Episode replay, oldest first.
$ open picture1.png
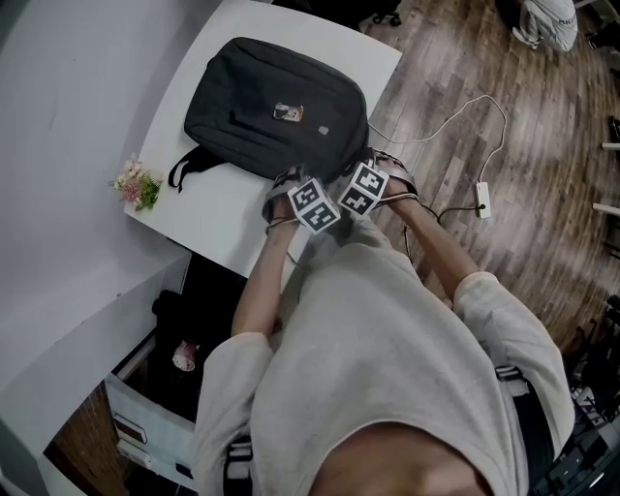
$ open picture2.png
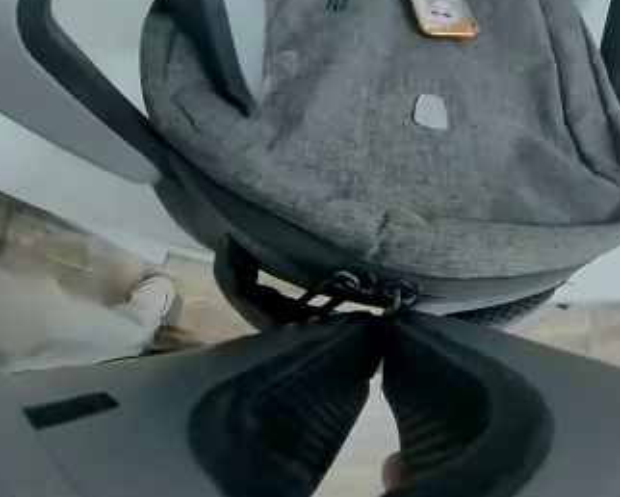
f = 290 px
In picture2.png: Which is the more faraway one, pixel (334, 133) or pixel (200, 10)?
pixel (334, 133)
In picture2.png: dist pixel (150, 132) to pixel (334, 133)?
7.6 centimetres
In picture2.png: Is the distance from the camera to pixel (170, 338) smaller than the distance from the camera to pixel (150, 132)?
no
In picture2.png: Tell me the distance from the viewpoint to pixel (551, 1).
12.6 centimetres
